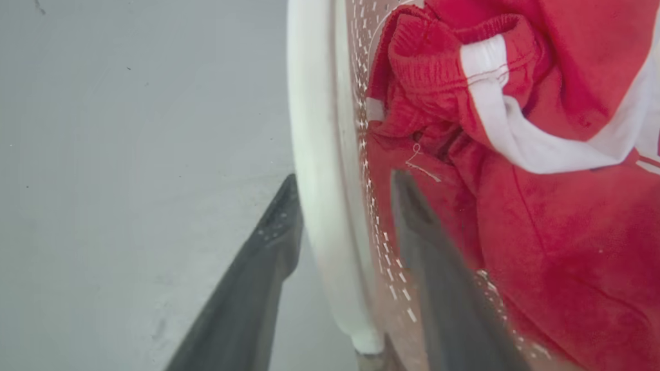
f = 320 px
How far off is pixel (286, 110) from whoever took this picture (centimeters)? Roughly is fine. Spell it out.

twenty-four centimetres

How far off is pixel (173, 49) from whoever took this picture (centimeters)? Roughly is fine. Spell it out.

twenty-five centimetres

How far off is pixel (182, 151) from whoever took this picture (centimeters)? Roughly is fine. Spell it out.

twenty-five centimetres

How far off is pixel (525, 135) from whoever took this picture (centimeters)? Roughly is fine. Spell it out.

thirteen centimetres

How far off is pixel (158, 154) from whoever took this picture (centimeters)? Roughly is fine. Spell it out.

twenty-five centimetres

How far off is pixel (571, 191) from whoever took this picture (centimeters)? Roughly is fine. Spell it out.

fourteen centimetres

